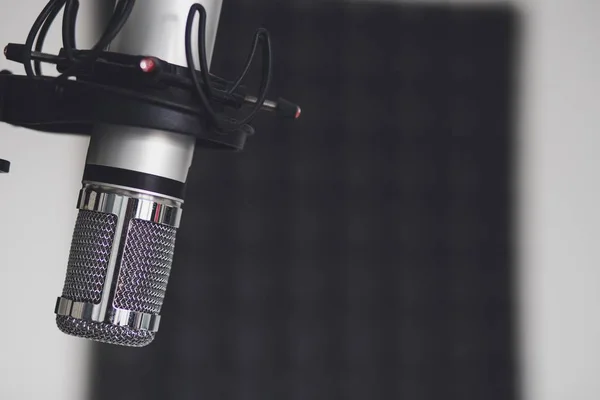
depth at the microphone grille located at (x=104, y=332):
611 mm
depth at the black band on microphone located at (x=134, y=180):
614 mm
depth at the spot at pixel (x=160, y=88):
603 mm
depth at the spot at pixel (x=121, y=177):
614 mm
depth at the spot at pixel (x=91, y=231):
626 mm
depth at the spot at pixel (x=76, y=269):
629 mm
